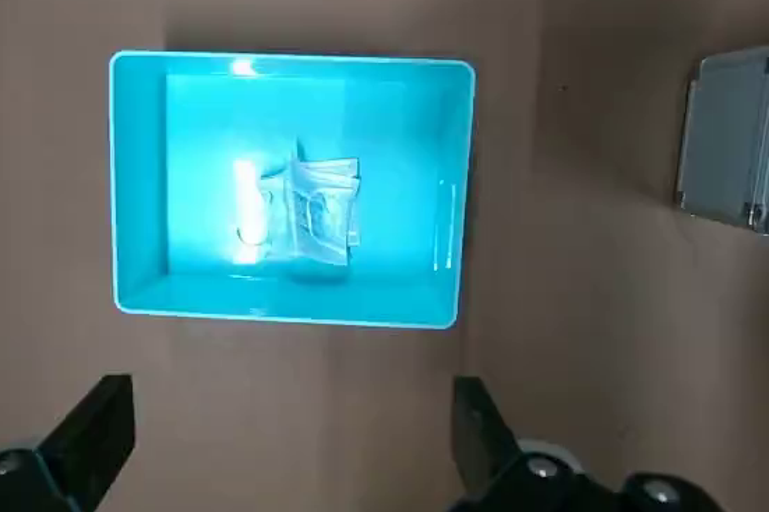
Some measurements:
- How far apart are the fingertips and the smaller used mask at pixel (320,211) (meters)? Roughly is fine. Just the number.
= 0.43
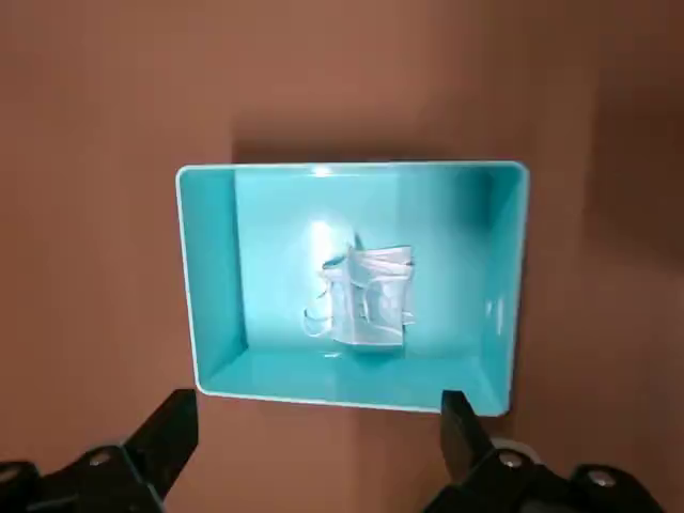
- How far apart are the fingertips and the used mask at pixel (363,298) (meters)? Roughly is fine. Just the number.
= 0.32
